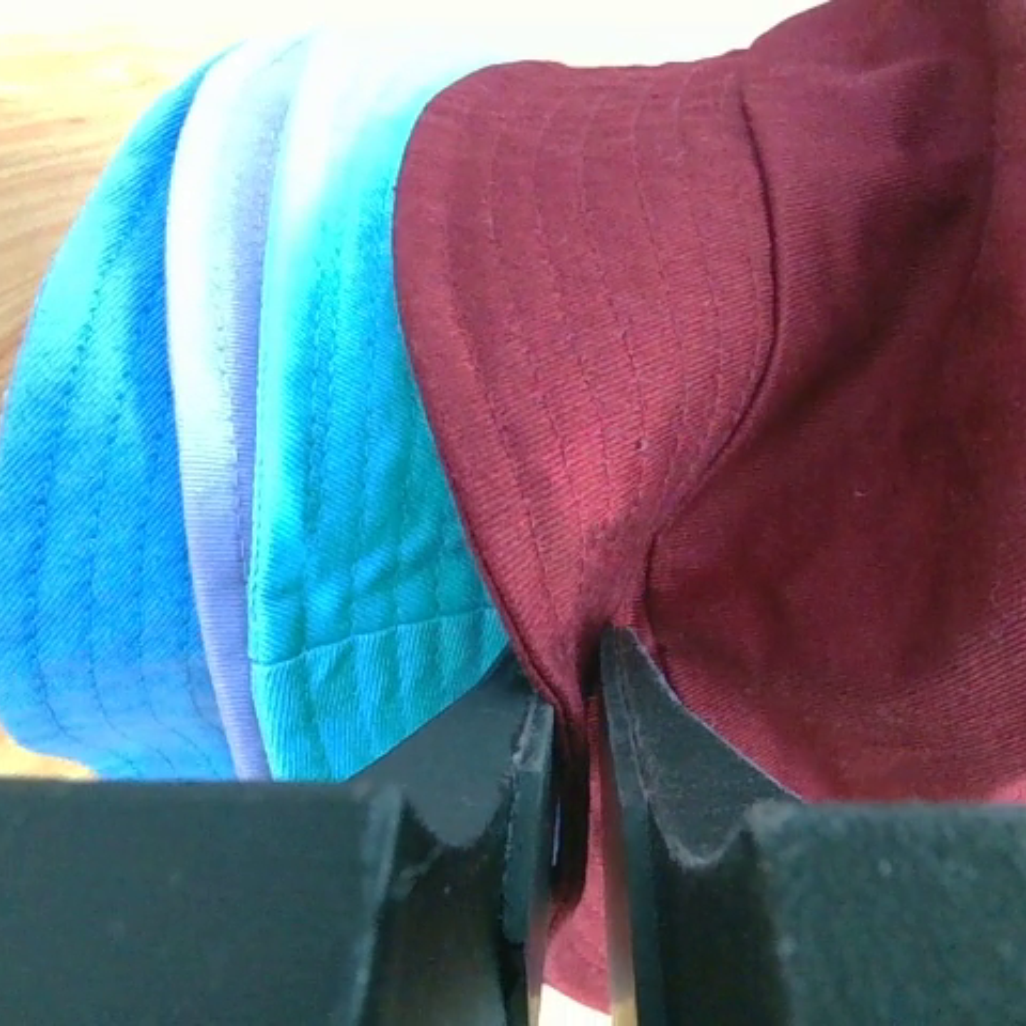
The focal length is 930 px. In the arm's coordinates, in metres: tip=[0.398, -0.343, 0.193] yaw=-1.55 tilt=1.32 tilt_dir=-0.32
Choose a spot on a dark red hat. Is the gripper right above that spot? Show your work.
Dark red hat: at (939, 396)
Going straight down, the gripper lands at: (576, 636)
Gap right in the image ≈ 0.001 m
Gap up in the image ≈ 0.027 m
Image right, in the arm's axes = (cos(yaw), sin(yaw)) = (cos(-1.55), sin(-1.55)) = (0.021, -1.000)
Image up, in the arm's axes = (-sin(yaw), cos(yaw)) = (1.000, 0.021)
Move = gap right × image right + gap up × image up = 0.001 × (0.021, -1.000) + 0.027 × (1.000, 0.021) = (0.027, 0.000) m
Goal = tip + move = (0.398, -0.343) + (0.027, 0.000) = (0.425, -0.343) m
Length of the move = √(0.027² + 0.000²) = 0.027 m
Lined up (within 0.02 m)? 0.027 ≥ 0.02, so no
